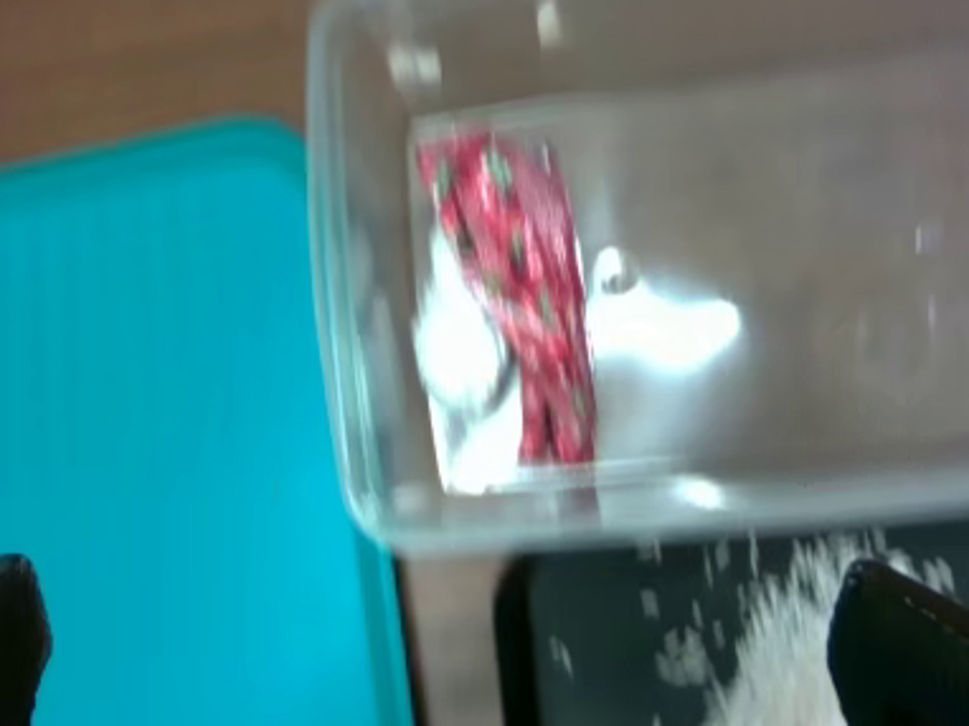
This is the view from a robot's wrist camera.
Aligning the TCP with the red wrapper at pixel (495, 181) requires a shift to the right.
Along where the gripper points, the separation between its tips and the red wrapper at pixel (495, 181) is 23.1 cm.
